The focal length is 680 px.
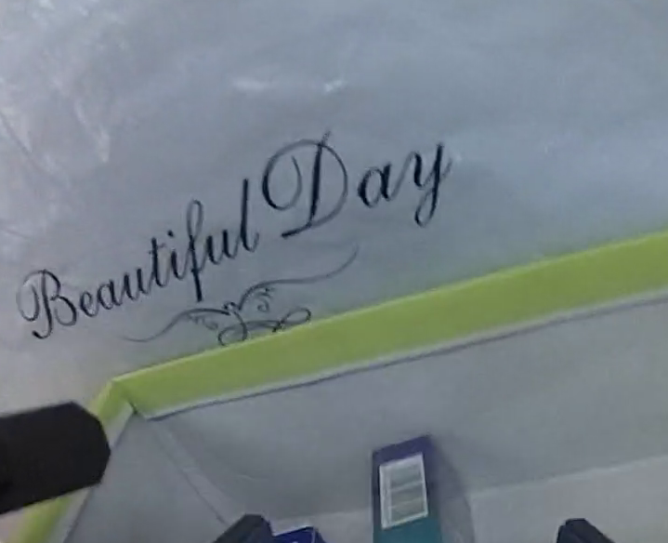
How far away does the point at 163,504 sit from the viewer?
0.848 ft

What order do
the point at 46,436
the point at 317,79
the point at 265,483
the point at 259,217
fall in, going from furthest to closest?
the point at 265,483 → the point at 259,217 → the point at 317,79 → the point at 46,436

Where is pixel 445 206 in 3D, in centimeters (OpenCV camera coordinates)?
(3.1, -1.9, 19.5)

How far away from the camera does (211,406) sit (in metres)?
0.251

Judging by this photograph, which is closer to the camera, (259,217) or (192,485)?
(259,217)

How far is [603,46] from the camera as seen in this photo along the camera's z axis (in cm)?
16.2

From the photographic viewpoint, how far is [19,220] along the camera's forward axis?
9.11 inches

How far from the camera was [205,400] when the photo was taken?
25.0cm

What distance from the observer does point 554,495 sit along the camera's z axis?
0.225 meters

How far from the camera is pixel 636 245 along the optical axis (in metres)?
0.178

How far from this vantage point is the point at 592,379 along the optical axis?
0.202m

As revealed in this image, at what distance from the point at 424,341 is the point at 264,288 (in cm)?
5.4

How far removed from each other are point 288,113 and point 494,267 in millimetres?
75

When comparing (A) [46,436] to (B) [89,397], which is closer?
(A) [46,436]

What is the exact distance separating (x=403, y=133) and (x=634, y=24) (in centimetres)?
6.9

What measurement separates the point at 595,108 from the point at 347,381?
0.117 metres

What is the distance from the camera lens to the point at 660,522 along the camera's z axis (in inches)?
7.77

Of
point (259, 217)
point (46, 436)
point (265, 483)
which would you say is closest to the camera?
point (46, 436)

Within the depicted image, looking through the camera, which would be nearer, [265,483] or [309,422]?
[309,422]

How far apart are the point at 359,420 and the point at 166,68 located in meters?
0.132

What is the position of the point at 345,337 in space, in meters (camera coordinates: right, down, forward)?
(0.004, 0.021, 0.220)

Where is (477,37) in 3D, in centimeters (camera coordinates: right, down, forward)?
(3.6, -6.1, 17.0)

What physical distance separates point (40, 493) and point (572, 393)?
158mm
